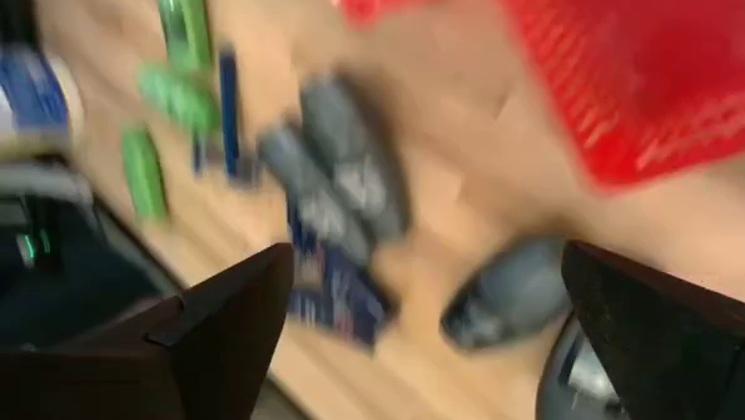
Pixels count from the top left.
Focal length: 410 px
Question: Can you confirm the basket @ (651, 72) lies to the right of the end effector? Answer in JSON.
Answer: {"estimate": true}

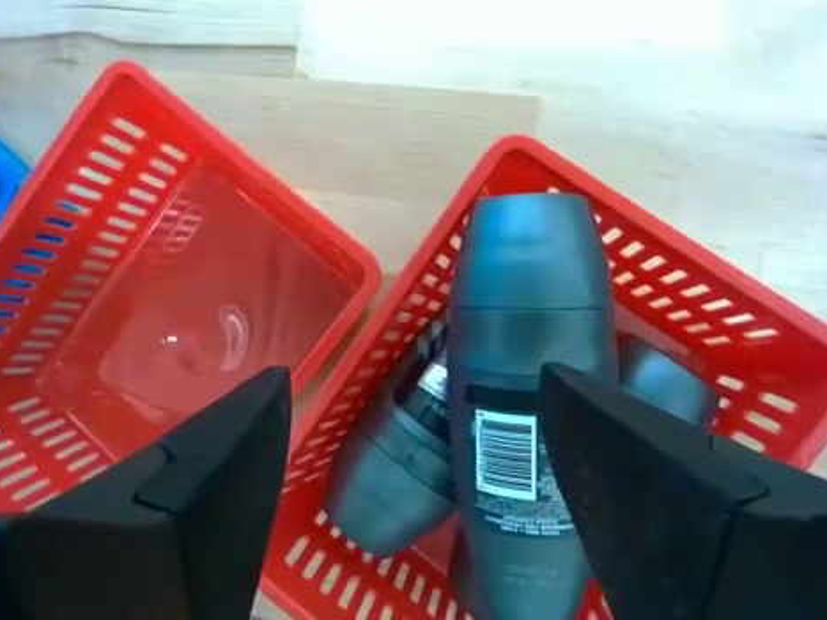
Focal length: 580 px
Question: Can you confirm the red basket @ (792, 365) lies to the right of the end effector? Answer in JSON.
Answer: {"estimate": true}

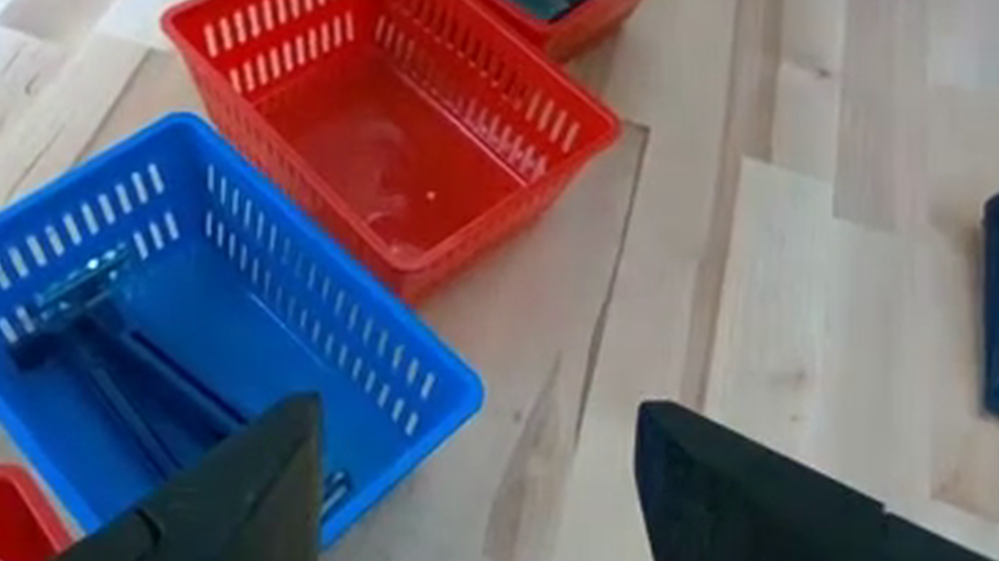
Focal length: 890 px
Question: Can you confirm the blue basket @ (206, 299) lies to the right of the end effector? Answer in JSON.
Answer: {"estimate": false}

